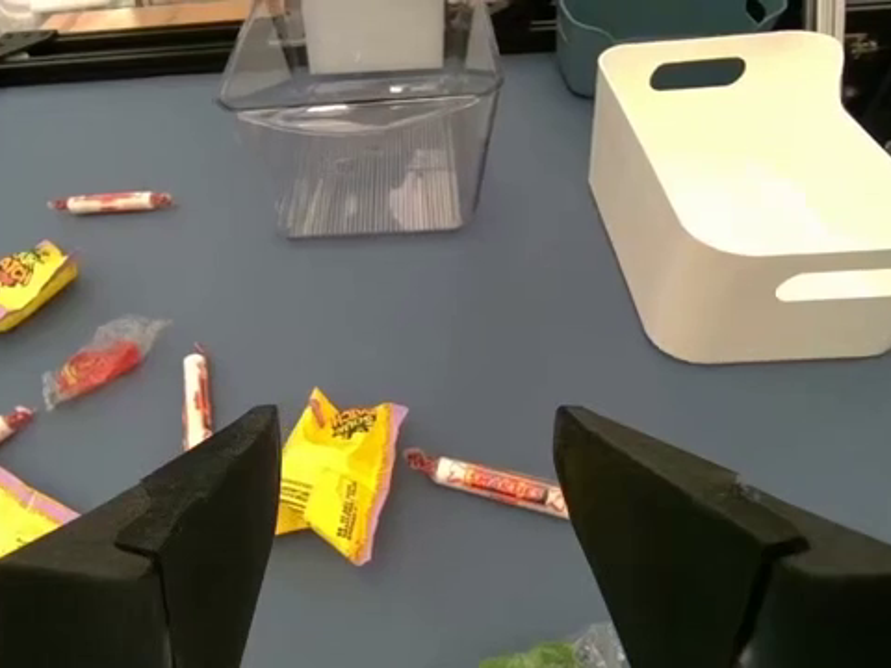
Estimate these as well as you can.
So if I just push forward from here, do I pass within 2 inches of the yellow packet?
=> Nope
How far is the pink-red stick from me, looking through this camera?
=> 10.5 inches
Exercise: find the lateral displacement from the fingertips to the pink-red stick.
=> 1.8 inches right
How far forward must the end effector still travel before its fingertips come level with the yellow packet?
=> 5.0 inches
Self-check: in my camera frame, up or down to aim at the pink-red stick?
=> Down
